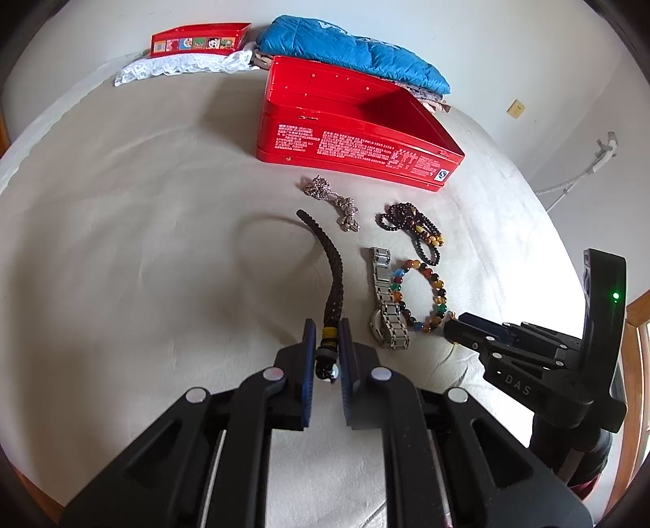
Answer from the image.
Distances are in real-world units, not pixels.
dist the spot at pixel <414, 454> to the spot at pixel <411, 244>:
22.2 centimetres
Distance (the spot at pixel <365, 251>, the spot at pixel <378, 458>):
17.0 centimetres
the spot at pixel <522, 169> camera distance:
105.7 centimetres
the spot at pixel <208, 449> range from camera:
5.0 centimetres
